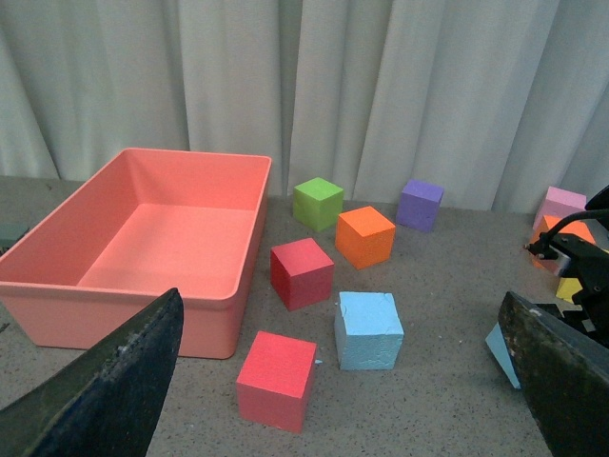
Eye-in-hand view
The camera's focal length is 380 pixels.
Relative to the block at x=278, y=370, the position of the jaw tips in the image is higher.
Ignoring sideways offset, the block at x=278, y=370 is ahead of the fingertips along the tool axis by 15.4 centimeters.
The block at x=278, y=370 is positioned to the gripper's left.
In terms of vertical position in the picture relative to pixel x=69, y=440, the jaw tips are further up.
